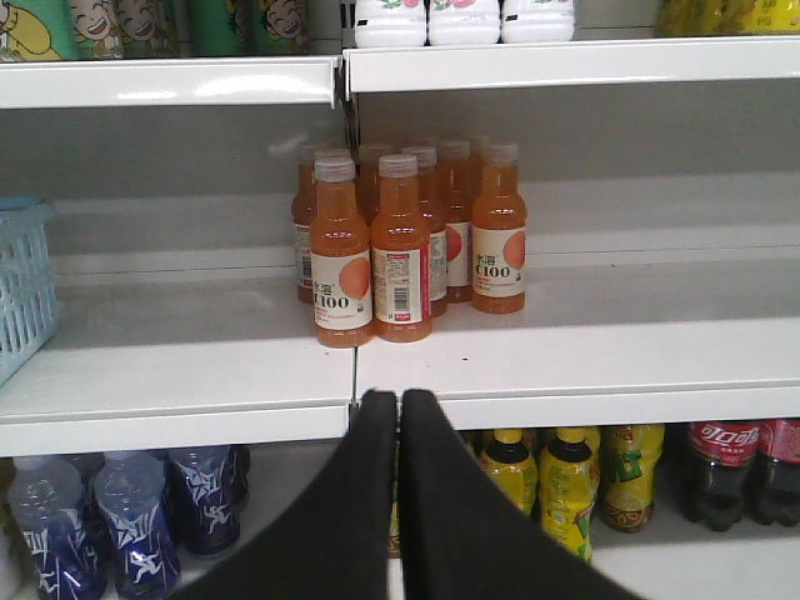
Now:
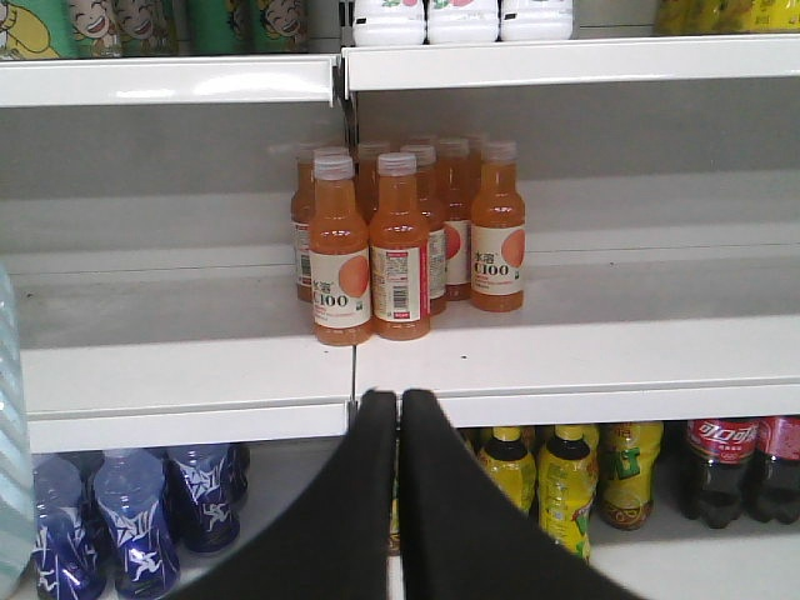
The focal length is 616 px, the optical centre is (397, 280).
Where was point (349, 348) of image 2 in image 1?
[350, 349]
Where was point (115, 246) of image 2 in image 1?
[116, 248]
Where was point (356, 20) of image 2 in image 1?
[357, 22]
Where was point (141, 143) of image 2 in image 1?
[142, 144]
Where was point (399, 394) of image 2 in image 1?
[399, 395]
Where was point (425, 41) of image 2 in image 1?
[426, 43]
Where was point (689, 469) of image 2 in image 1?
[691, 471]
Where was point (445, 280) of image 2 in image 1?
[446, 282]
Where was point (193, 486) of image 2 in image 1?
[193, 488]
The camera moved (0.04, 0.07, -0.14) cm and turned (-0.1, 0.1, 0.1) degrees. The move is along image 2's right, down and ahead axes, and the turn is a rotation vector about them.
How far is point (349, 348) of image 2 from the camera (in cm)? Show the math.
Match in image 1: (350, 349)
Lens distortion: small
Without the rotation = (350, 349) rotated by (0.1, -0.1, -0.1) degrees = (349, 348)
Parallax in x = 349 - 349 = 0 px, too small to triangulate
Depth ~ 65.9 cm
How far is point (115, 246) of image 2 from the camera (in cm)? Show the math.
Match in image 1: (116, 248)
Lens distortion: small
Without the rotation = (116, 248) rotated by (0.1, -0.1, -0.1) degrees = (115, 247)
Parallax in y = 247 - 246 = 1 px, too small to triangulate
Depth ~ 85.4 cm
